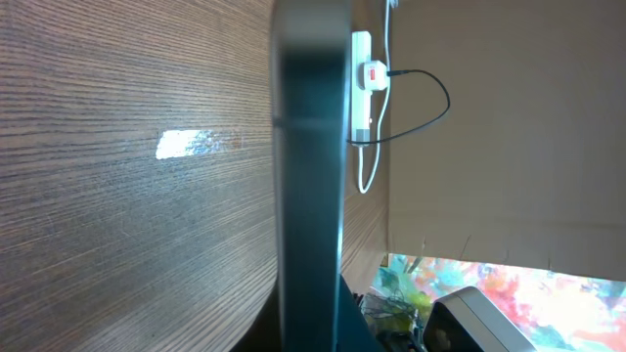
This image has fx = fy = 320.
How much farther from the camera is pixel (57,165) than pixel (330,337)?
1. 8.5 cm 2. 6.0 cm
Answer: 1
Am I right that pixel (602,143) is closer to the camera than pixel (140,53), or not?
1. No 2. Yes
Answer: 1
Determine the distance from pixel (141,257) to pixel (432,143).
1. 85.3 cm 2. 174.7 cm
Answer: 1
Which has the larger depth value, pixel (432,143) or pixel (154,335)?
1. pixel (432,143) 2. pixel (154,335)
Answer: 1
